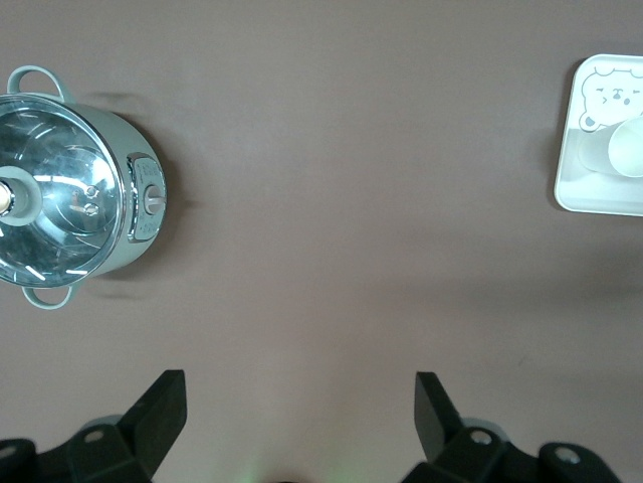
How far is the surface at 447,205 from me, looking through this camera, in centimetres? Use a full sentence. The z-distance from the camera to the surface at 447,205 is 60 cm.
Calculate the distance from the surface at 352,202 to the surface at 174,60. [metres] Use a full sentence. A straight line from the surface at 352,202 to the surface at 174,60 would be 0.34 m long.
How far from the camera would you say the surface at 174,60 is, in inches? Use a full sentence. The camera sees the surface at 174,60 at a depth of 23 in.
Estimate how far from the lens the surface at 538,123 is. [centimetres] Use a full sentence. From the lens, the surface at 538,123 is about 57 cm away.
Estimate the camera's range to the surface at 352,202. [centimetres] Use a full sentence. From where the picture was taken, the surface at 352,202 is about 60 cm away.
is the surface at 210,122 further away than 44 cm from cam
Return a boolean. true
